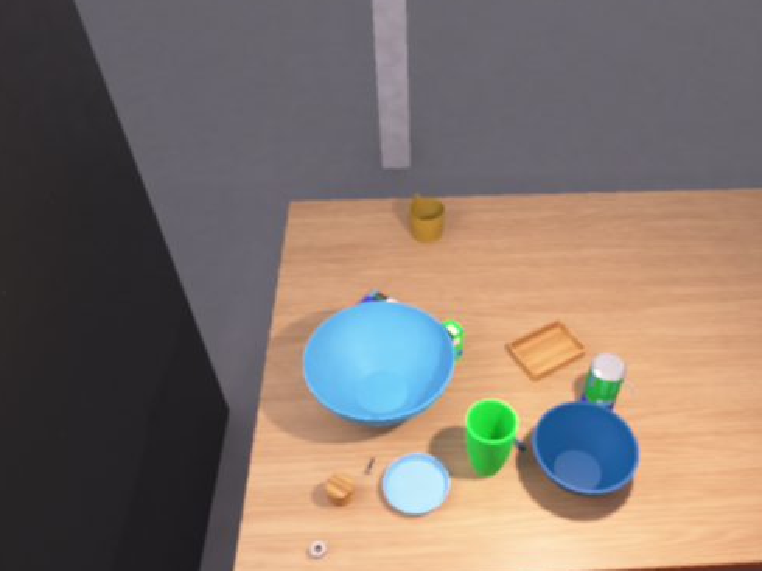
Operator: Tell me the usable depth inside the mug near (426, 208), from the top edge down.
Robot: roughly 60mm
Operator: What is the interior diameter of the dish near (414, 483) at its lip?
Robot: roughly 96mm
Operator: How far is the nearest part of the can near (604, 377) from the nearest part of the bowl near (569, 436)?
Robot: roughly 8mm
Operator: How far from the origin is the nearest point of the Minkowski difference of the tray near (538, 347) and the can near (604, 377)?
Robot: roughly 77mm
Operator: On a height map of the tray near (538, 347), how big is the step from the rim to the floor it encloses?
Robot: roughly 18mm
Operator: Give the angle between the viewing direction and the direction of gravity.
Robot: roughly 45°
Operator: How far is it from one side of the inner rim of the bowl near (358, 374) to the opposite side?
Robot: roughly 235mm
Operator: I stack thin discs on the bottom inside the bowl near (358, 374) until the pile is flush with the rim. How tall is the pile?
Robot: roughly 95mm
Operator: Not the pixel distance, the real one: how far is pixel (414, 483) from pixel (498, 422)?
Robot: roughly 157mm
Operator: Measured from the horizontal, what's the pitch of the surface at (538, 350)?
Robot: roughly 0°
